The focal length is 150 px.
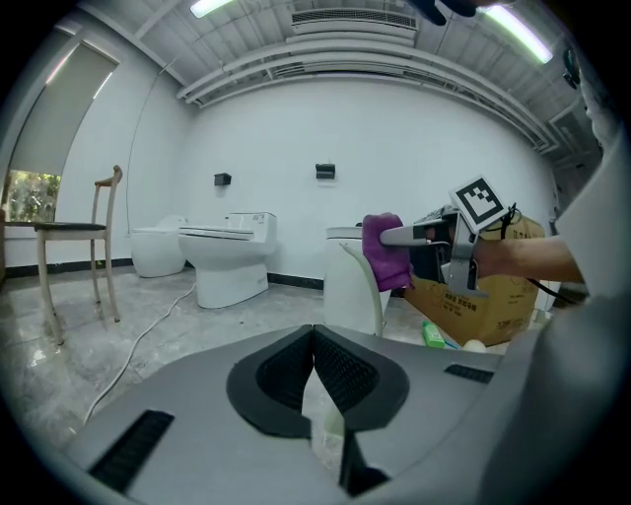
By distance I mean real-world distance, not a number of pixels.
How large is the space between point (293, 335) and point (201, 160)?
242.6 centimetres

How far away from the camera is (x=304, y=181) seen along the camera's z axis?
131.1 cm

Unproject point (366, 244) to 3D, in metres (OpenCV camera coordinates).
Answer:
(0.098, -0.017, 0.262)

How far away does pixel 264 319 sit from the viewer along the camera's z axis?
2.329 ft

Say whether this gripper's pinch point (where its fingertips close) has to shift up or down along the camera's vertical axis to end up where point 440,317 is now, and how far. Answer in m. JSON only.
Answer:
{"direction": "down", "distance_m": 0.316}

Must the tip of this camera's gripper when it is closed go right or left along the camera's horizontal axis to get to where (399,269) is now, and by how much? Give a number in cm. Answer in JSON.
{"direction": "right", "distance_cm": 14.0}

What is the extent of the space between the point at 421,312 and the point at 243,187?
1953 mm

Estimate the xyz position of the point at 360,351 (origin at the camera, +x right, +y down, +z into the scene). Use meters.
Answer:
(0.027, 0.055, 0.072)

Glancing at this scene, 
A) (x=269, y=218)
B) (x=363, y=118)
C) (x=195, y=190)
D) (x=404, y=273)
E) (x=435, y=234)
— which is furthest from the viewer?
(x=195, y=190)

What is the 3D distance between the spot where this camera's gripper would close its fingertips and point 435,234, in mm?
199

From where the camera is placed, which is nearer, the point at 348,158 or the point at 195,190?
the point at 348,158

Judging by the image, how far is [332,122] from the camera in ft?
4.024

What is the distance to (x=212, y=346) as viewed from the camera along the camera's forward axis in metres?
0.436

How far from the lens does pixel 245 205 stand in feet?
4.680

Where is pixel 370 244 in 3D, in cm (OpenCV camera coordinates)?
(10.3, -1.7, 25.6)

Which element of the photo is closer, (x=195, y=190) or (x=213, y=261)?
(x=213, y=261)

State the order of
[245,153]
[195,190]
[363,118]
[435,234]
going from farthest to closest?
1. [195,190]
2. [245,153]
3. [363,118]
4. [435,234]

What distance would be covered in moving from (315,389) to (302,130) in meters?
1.915

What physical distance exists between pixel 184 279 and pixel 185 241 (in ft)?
2.864

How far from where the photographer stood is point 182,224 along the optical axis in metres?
1.297

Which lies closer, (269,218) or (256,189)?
(269,218)

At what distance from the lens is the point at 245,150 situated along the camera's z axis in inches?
55.18

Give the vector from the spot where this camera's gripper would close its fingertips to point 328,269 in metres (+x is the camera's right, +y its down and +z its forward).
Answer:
(0.061, 0.016, 0.515)

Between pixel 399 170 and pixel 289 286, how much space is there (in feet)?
4.890

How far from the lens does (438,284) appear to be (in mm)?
733

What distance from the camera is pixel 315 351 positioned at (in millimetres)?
101

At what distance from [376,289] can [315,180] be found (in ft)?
4.208
